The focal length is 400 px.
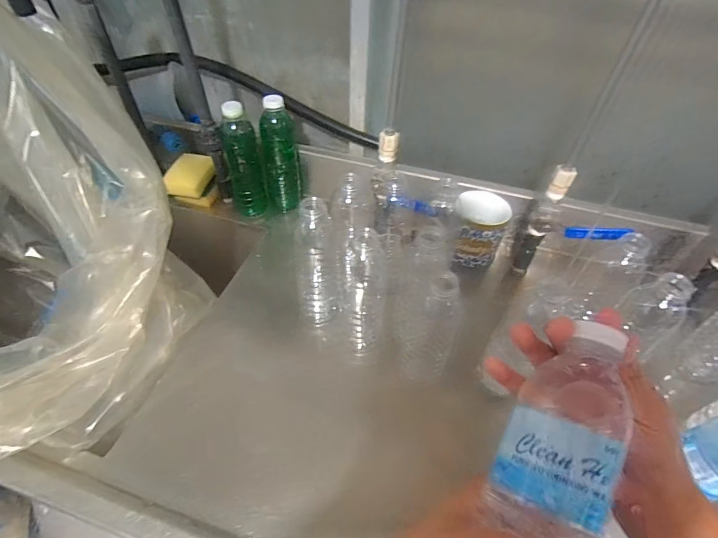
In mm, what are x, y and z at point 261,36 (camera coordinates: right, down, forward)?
(-182, -433, 746)

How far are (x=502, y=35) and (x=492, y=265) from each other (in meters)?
0.41

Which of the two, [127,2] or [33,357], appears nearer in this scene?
[33,357]

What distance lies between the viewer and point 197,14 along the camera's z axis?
74.6 centimetres

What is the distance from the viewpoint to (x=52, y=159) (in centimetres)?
46.6

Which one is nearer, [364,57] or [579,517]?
[579,517]

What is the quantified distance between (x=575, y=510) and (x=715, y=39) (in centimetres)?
85.8

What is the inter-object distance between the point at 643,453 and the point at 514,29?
715 millimetres

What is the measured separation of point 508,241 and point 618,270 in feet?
0.88

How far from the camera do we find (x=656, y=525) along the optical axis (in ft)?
0.84

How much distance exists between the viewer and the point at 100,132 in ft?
1.47

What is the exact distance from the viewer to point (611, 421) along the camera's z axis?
22.5cm

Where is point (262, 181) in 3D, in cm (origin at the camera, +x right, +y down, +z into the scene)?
(-17.5, -15.7, 72.2)

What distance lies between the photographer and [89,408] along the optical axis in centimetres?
48.8

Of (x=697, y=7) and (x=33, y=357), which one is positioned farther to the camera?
(x=697, y=7)

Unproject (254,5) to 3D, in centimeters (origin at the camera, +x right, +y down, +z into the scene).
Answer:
(-18.6, -46.8, 71.3)

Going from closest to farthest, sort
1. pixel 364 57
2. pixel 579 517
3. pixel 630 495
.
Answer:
pixel 579 517, pixel 630 495, pixel 364 57

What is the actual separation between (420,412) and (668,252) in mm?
485

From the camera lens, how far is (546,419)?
0.728ft

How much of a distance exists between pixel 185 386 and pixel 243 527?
20.5cm

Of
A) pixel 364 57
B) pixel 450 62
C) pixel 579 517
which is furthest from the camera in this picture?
pixel 450 62

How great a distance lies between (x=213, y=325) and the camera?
0.62m

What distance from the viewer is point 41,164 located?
0.46m
